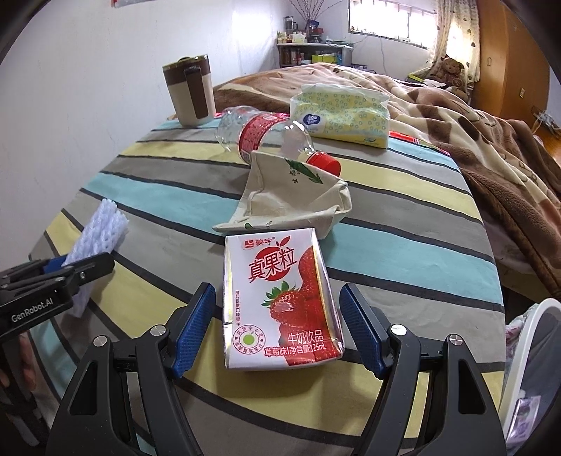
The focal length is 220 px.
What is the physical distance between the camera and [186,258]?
154 millimetres

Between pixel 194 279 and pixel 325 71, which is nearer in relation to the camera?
pixel 194 279

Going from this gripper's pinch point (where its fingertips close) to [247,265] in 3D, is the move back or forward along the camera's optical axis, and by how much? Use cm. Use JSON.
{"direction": "back", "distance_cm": 2.3}

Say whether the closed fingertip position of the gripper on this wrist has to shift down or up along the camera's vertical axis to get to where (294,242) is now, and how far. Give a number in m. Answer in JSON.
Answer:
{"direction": "up", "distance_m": 0.031}

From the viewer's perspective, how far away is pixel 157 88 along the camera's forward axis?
925 mm

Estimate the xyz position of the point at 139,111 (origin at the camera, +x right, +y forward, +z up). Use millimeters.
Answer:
(-774, 906, 690)

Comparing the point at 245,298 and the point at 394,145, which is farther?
the point at 394,145

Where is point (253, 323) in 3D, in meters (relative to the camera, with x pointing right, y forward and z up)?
(-0.010, 0.089, -0.040)

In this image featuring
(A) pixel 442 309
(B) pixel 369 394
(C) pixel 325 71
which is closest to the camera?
(B) pixel 369 394

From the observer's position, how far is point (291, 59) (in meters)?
1.75

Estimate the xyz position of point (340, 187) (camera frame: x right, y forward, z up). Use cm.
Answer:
(4.1, 13.1, 2.8)

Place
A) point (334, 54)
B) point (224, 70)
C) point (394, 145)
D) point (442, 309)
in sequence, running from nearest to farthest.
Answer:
1. point (442, 309)
2. point (394, 145)
3. point (224, 70)
4. point (334, 54)

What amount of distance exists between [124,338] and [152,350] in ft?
0.28

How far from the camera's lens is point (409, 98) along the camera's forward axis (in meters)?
0.60

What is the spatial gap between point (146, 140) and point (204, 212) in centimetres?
28.5

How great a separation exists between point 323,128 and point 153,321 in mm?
273

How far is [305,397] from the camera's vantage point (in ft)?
0.29

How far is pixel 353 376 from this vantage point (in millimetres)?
94

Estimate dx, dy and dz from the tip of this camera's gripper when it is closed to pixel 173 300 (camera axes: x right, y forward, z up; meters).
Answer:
(-0.071, 0.002, -0.010)

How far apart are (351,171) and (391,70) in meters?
2.51

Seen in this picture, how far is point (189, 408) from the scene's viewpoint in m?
0.09

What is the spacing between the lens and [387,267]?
13.6cm

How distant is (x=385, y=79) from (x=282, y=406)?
4.214 ft

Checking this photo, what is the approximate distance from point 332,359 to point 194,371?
0.263 ft

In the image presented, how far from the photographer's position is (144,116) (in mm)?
947

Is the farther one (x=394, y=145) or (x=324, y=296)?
(x=394, y=145)

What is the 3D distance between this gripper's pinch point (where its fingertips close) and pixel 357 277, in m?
0.05
